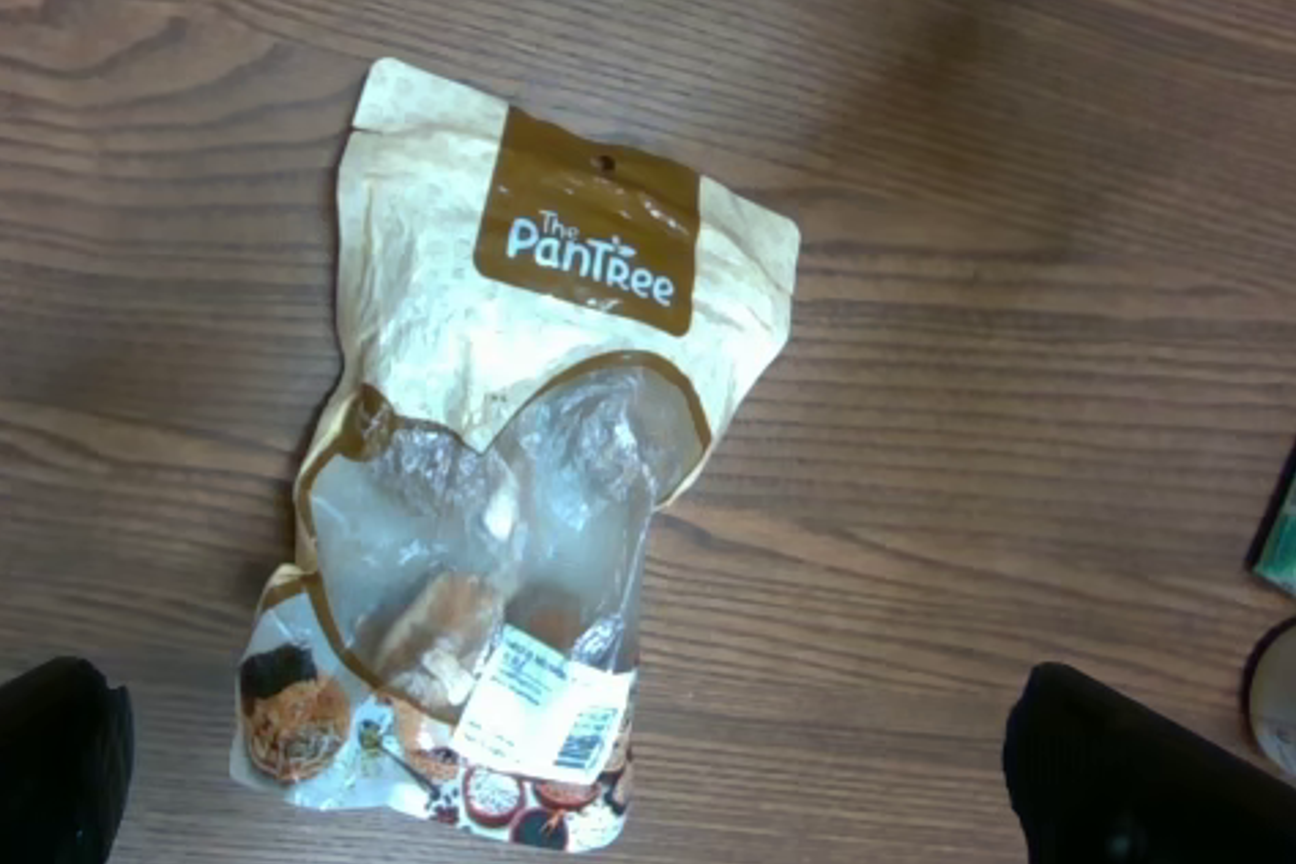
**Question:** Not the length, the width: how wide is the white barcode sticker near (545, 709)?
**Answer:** 45 mm

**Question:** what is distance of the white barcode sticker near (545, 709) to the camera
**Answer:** 266 mm

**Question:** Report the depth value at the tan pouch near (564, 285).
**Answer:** 261 mm

